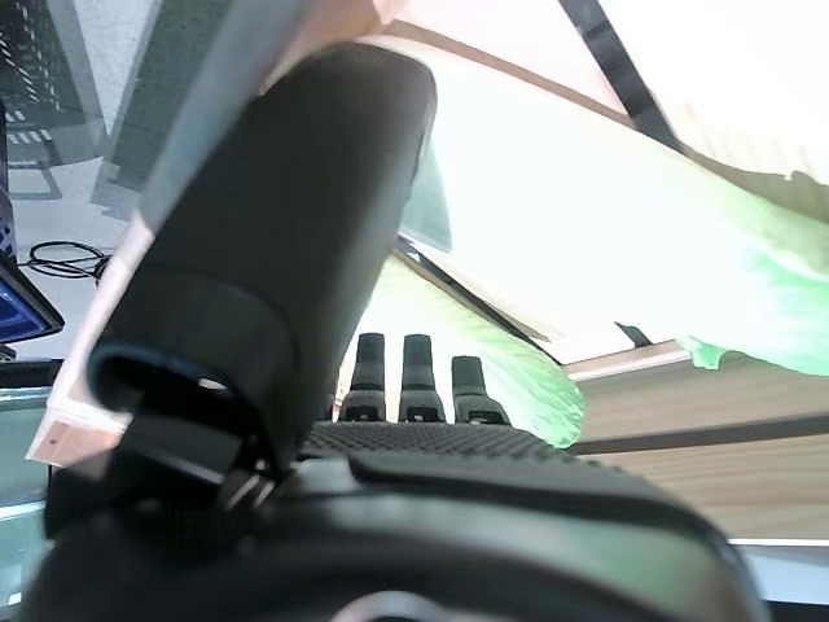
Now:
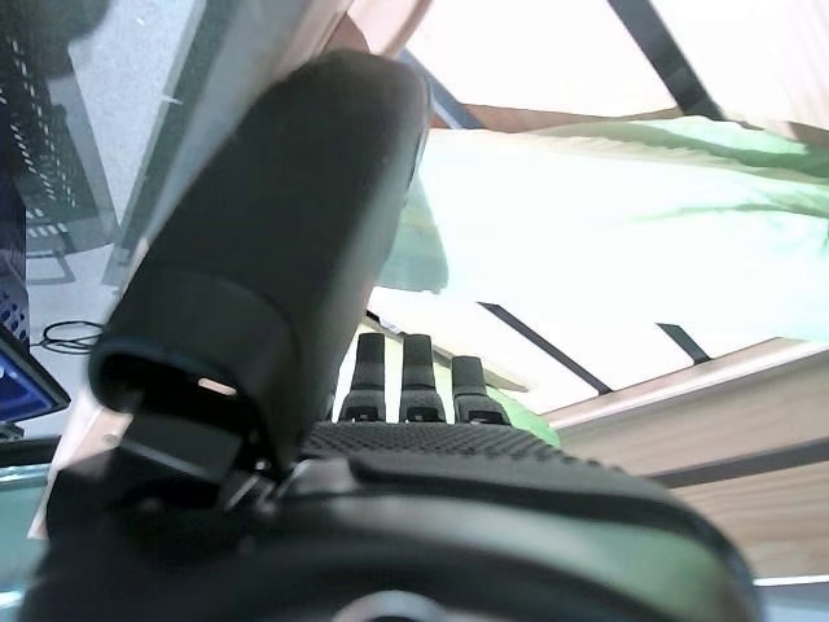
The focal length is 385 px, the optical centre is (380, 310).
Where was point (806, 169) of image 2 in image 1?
out of view
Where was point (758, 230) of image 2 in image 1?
out of view
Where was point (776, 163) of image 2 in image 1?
out of view
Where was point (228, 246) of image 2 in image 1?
on the gripper
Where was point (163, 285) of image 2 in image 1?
on the gripper
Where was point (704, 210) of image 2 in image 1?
out of view
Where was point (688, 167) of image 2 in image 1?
out of view
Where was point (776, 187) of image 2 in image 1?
out of view
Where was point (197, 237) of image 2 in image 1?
on the gripper
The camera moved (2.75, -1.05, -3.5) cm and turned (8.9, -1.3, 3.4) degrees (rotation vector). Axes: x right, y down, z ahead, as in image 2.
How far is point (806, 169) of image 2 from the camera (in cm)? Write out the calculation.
Same point in image 1: out of view, so can't triangulate
Estimated depth ≈ 17.0 cm
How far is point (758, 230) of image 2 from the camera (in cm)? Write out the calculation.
Same point in image 1: out of view, so can't triangulate
Estimated depth ≈ 17.1 cm
